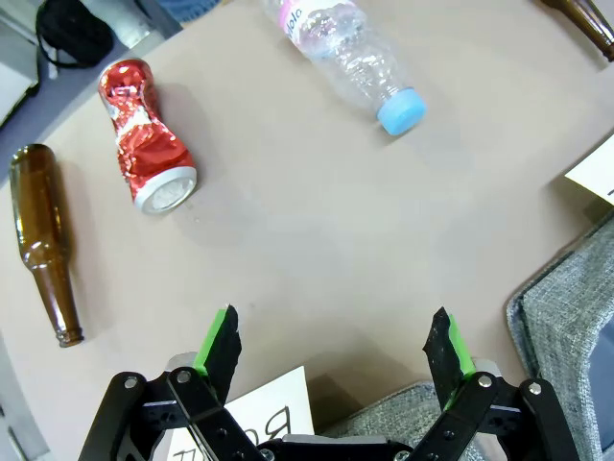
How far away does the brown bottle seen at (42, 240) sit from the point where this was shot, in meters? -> 0.243 m
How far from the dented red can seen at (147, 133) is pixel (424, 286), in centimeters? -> 22.4 cm
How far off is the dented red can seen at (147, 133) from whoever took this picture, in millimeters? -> 226 mm
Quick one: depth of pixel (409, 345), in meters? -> 0.227 m
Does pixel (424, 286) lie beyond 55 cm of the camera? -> no
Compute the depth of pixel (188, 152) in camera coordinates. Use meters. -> 0.243 m
